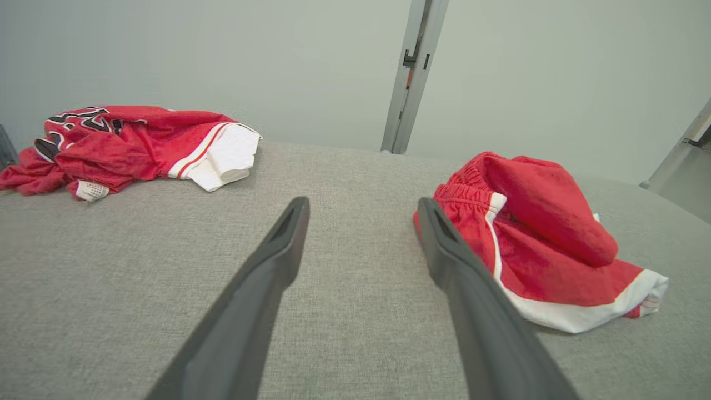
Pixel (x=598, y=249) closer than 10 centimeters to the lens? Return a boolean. false
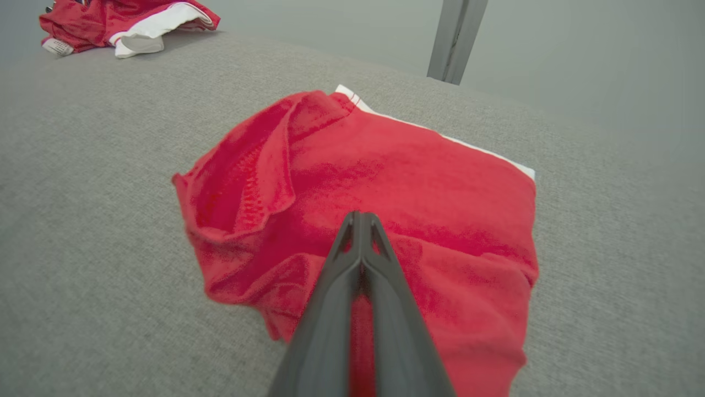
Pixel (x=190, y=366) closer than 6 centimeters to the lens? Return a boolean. false
